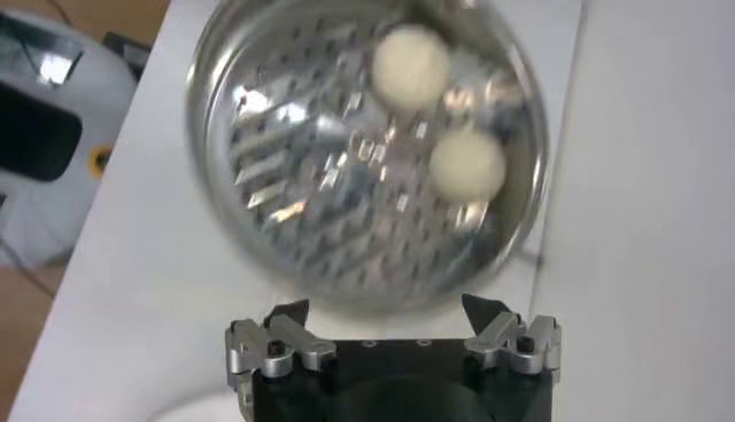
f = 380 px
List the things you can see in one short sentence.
There is a round perforated metal pan with two round whitish items in it, a white tabletop, a black and silver gripper, and some grey and black equipment at the left.
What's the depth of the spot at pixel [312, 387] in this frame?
140 mm
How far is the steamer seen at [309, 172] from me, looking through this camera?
342 mm
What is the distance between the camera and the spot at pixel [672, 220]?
630 mm
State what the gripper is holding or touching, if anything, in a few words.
Nothing; its jaws are open and empty.
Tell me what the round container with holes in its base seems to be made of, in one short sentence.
It seems to be made of shiny metal, likely stainless steel.
